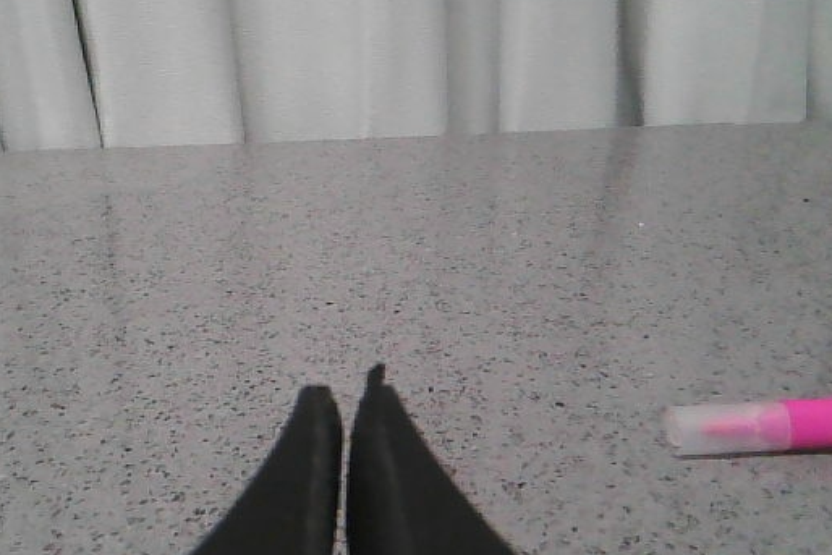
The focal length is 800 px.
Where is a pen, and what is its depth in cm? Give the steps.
Position in the image: (768, 426)
Opposite edges: (764, 402), (766, 453)
Apparent span = √((766 - 764)² + (453 - 402)²) = 51 px
Physical span ≈ 1.6 cm
Depth = focal length · physical span / apparent span = 800 · 1.6 / 51 = 25.1 cm
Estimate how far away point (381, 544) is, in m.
0.076
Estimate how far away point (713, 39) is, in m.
0.610
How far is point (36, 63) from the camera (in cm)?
58.8
